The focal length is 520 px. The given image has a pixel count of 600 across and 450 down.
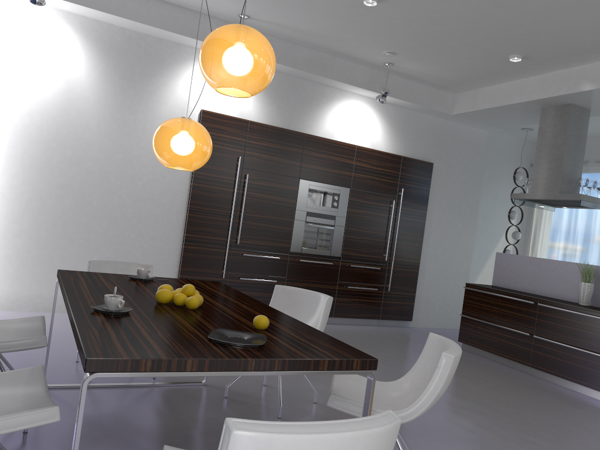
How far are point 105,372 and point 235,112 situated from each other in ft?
16.7

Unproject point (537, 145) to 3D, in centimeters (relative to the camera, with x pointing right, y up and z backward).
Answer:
(303, 102, -662)

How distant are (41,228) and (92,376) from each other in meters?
4.42

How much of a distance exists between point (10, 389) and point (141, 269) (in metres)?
1.40

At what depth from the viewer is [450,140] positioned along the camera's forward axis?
8014 mm

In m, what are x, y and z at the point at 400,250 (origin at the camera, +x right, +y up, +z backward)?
(1.47, -0.37, -7.62)

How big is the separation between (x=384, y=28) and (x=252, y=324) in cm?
415

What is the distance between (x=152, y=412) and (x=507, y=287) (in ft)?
16.4

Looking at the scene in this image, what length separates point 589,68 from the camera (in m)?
5.74

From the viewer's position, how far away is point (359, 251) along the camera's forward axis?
729 centimetres

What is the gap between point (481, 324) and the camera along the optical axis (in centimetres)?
639

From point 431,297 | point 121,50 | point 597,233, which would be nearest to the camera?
point 121,50

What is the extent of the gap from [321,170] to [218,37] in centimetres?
470

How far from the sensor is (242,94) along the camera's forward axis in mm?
2546

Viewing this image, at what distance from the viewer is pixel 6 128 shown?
529 cm

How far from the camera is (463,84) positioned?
23.1 ft

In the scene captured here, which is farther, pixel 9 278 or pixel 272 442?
pixel 9 278

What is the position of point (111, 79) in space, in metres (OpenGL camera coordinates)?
(-2.08, 1.60, -5.72)

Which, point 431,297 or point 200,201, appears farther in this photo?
point 431,297

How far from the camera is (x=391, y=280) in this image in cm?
757

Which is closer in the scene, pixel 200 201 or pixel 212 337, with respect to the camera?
pixel 212 337

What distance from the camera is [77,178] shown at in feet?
18.5

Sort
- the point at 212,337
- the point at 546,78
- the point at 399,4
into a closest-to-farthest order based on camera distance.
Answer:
the point at 212,337 < the point at 399,4 < the point at 546,78
